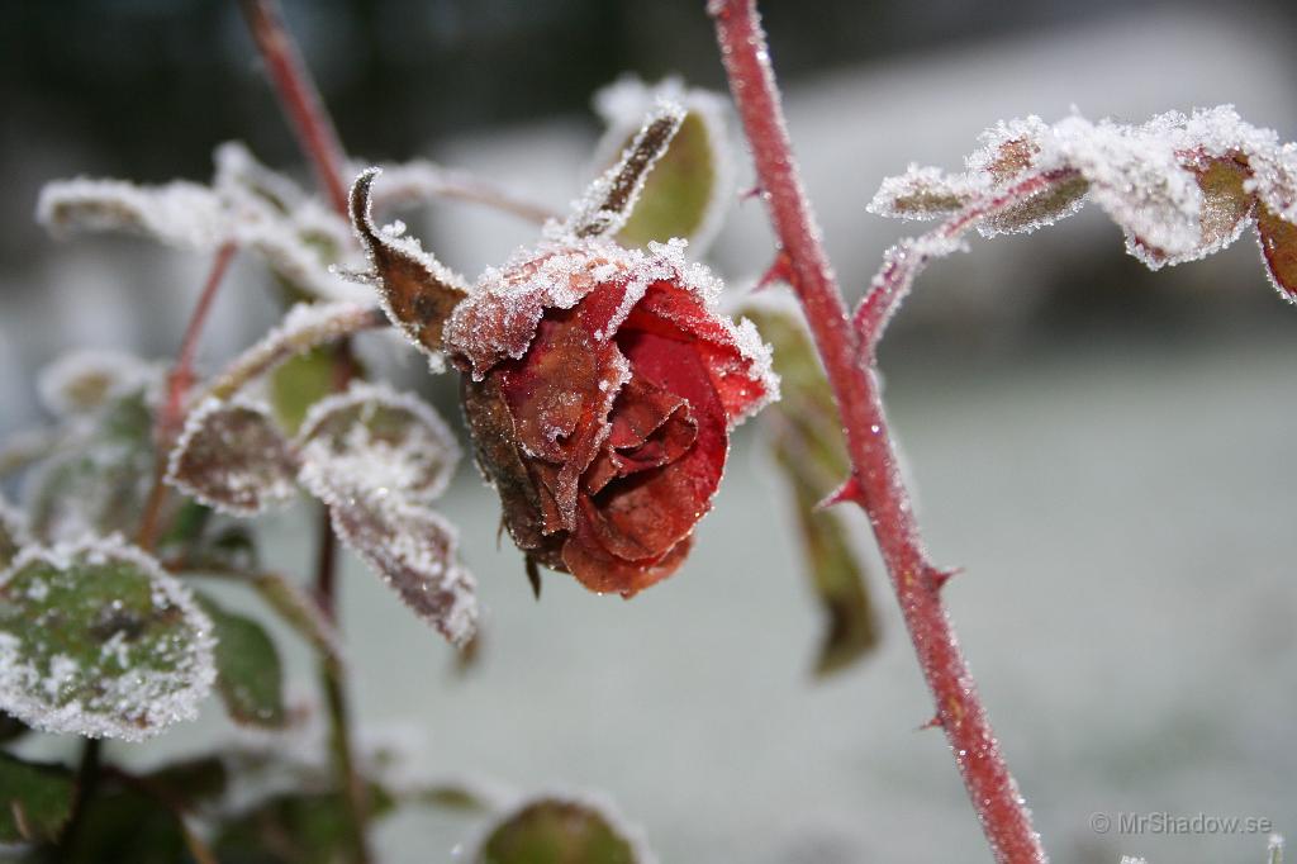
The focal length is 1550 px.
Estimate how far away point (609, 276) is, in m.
0.155
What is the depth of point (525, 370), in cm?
15.8
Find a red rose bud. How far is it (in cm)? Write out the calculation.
Position in the image: (603, 402)
Edge pixels: (585, 238), (627, 594)
Span in pixels = √((627 − 585)² + (594 − 238)²) = 358 px
Actual span ≈ 3.7 cm
Depth = focal length × actual span / span in pixels = 1550 × 3.7 / 358 = 16.0 cm
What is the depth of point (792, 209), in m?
0.160
